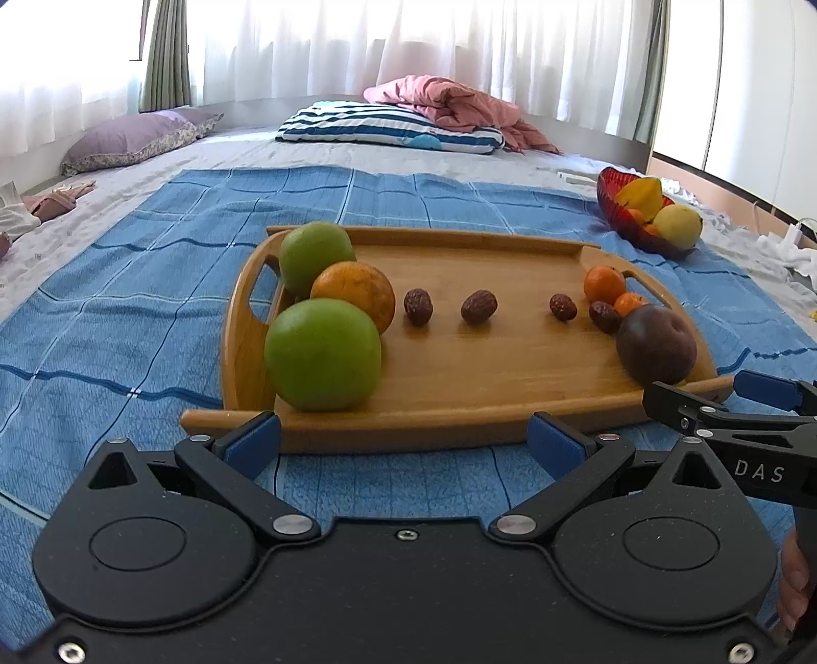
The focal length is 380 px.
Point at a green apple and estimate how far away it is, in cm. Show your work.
Pixel: (321, 349)
Edges: (264, 357), (380, 352)
Size in the image = sqrt((380 - 264)**2 + (357 - 352)**2) = 116 px
Real size ~ 5.5 cm
Distance from the camera = focal length * real size / size in the image = 380 * 5.5 / 116 = 18.0 cm
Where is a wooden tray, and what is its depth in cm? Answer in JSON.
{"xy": [455, 386], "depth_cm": 22.1}
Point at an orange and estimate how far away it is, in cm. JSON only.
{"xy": [605, 282], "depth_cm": 30.1}
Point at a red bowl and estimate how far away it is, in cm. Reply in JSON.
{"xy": [611, 183], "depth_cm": 56.9}
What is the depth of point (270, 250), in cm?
28.8
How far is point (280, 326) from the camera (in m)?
0.168
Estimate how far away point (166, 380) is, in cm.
20.1
